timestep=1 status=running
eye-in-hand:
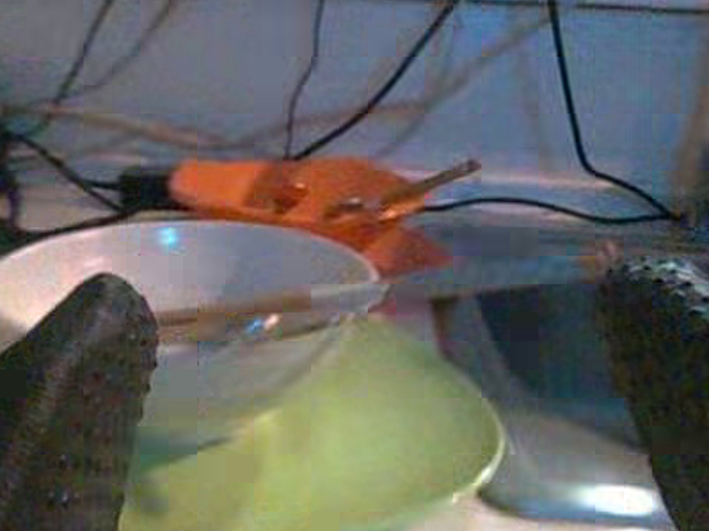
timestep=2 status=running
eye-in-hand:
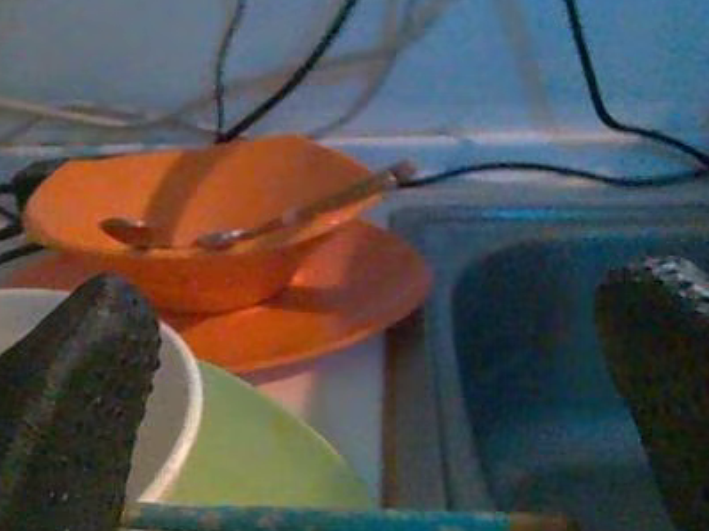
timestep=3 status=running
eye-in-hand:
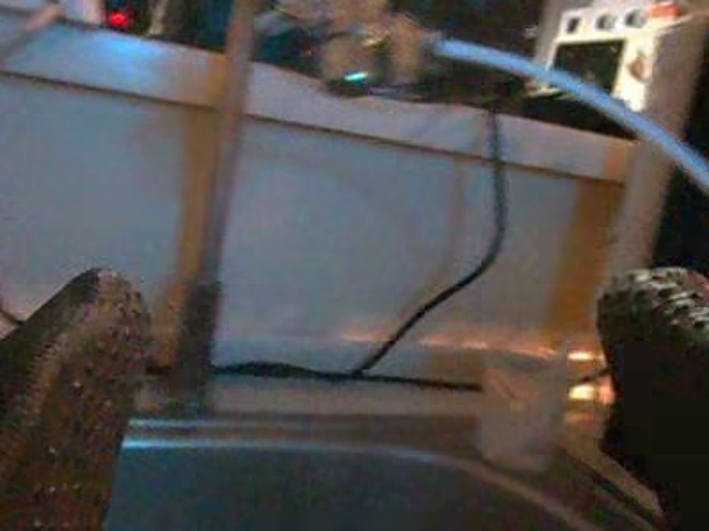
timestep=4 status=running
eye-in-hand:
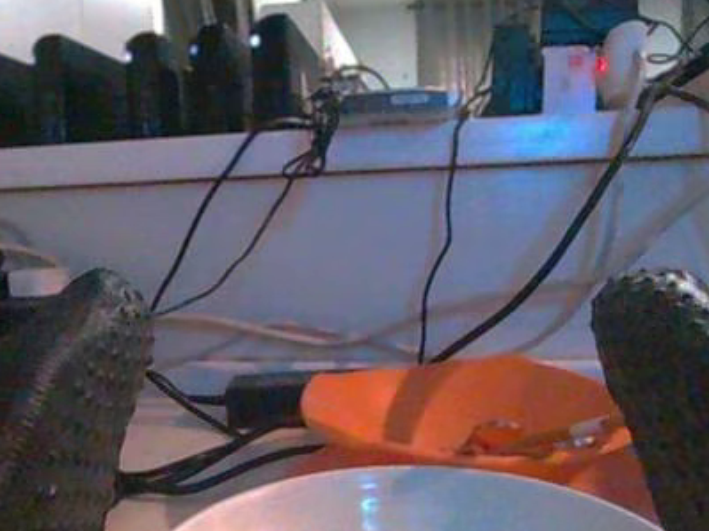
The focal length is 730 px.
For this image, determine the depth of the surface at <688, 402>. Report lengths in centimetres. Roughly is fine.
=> 8
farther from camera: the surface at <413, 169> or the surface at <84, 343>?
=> surface at <413, 169>
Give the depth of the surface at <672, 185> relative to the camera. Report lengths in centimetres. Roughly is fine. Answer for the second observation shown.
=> 54
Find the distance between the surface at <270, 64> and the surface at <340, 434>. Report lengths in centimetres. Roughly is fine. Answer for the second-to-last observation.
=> 26
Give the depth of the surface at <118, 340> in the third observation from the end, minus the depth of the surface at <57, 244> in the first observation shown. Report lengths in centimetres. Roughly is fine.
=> -24
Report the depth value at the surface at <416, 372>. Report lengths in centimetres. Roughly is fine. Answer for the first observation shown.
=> 36
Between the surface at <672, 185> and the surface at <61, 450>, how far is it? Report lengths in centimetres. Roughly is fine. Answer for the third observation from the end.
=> 54
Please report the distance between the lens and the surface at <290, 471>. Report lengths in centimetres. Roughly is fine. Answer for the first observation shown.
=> 28
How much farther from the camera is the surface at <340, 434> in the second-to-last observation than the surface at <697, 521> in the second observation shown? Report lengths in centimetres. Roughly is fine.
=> 42
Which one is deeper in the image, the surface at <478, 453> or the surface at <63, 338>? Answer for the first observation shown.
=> surface at <478, 453>
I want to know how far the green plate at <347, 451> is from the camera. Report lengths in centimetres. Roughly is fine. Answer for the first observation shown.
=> 30
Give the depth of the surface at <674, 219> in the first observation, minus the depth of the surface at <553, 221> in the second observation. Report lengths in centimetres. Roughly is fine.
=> 20
